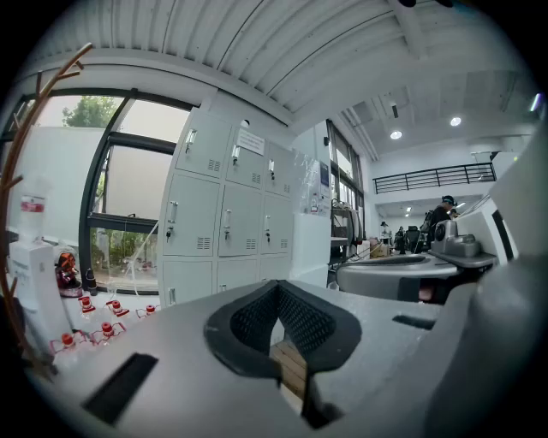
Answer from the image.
Operator: Who's closer to the camera, the spot at (325, 141) or the spot at (287, 213)? Use a full sentence.
Robot: In this photo, of the spot at (325, 141) and the spot at (287, 213), the one closer to the camera is the spot at (287, 213).
Operator: Need the closer of the spot at (264, 298) and the spot at (255, 103) to the camera. Use a full sentence.
Robot: Depth-wise, of the spot at (264, 298) and the spot at (255, 103), the nearer is the spot at (264, 298).
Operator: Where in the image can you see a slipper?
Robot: I can't answer that: there isn't a slipper in the photo.
Operator: Does this frame include the lockers?
Robot: yes
